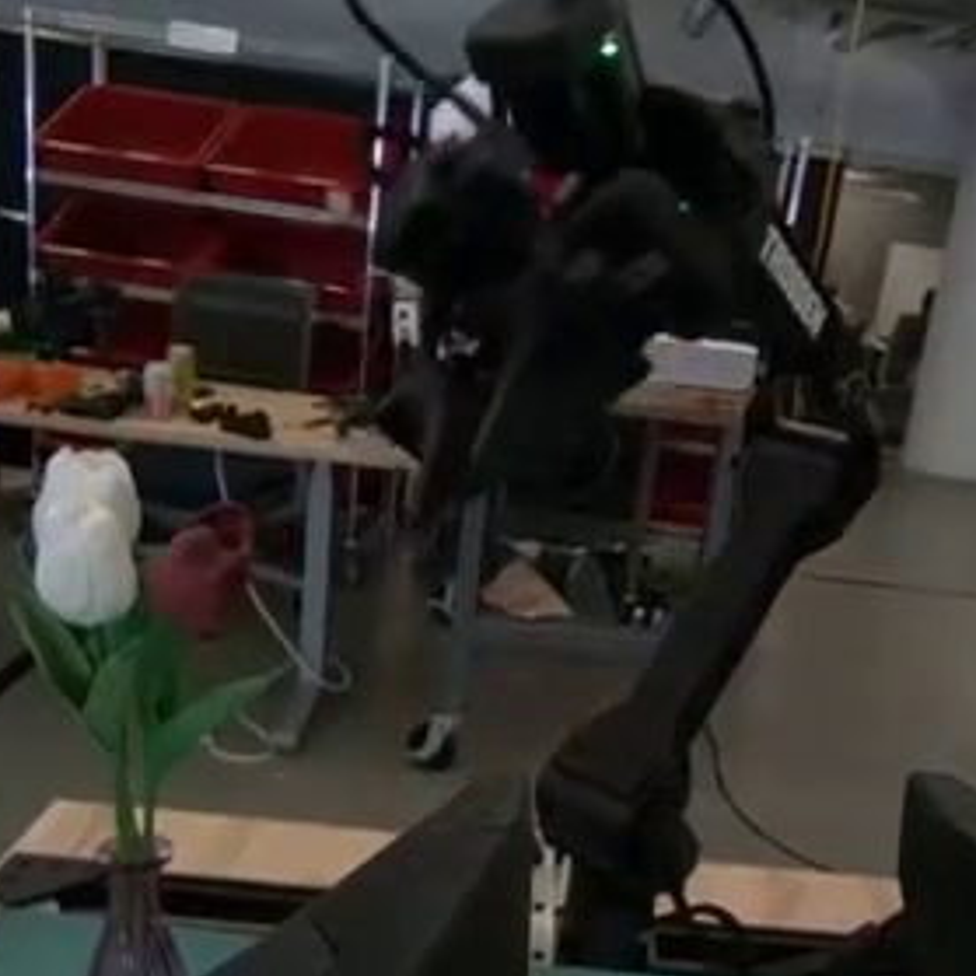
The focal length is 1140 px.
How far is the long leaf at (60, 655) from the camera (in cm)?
43.8
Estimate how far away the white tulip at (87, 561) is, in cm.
42.6
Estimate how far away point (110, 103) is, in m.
3.804
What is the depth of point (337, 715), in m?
3.146
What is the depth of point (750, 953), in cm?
74.9
